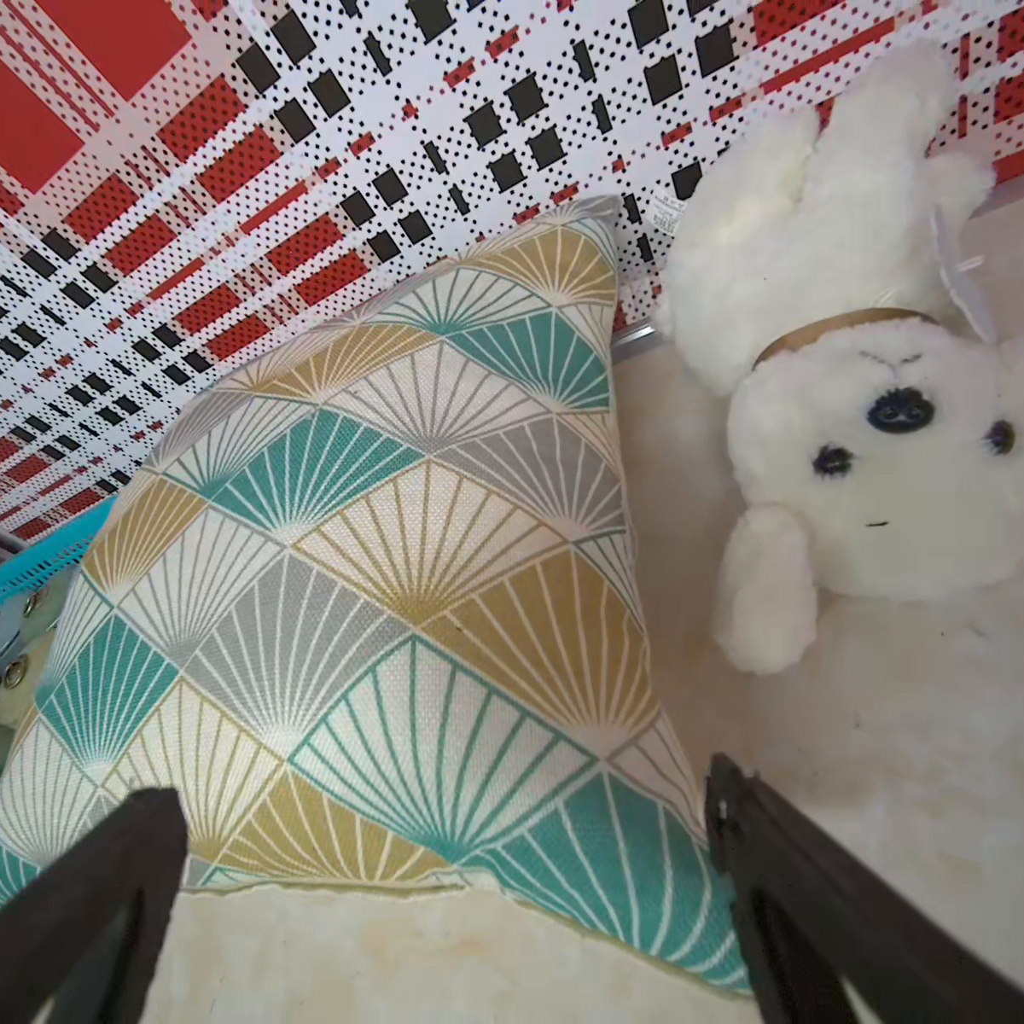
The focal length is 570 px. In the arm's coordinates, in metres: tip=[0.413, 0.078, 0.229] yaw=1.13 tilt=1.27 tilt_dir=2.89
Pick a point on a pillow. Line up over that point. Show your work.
Pillow: at (353, 634)
Where the gripper would land: (645, 944)
Error right in the image ≈ -0.077 m
Error up in the image ≈ 0.091 m
Image right, in the arm's axes = (cos(yaw), sin(yaw)) = (cos(1.13), sin(1.13)) = (0.427, 0.904)
Image up, in the arm's axes = (-sin(yaw), cos(yaw)) = (-0.904, 0.427)
Move = error right * image right + error up * image up = -0.077 * (0.427, 0.904) + 0.091 * (-0.904, 0.427) = (-0.115, -0.031) m
Goal = tip + move = (0.413, 0.078) + (-0.115, -0.031) = (0.298, 0.047) m
Length of the move = sqrt((-0.115)^2 + (-0.031)^2) = 0.119 m
Lined up to begin with (within 0.02 m)? 0.119 >= 0.02, so no
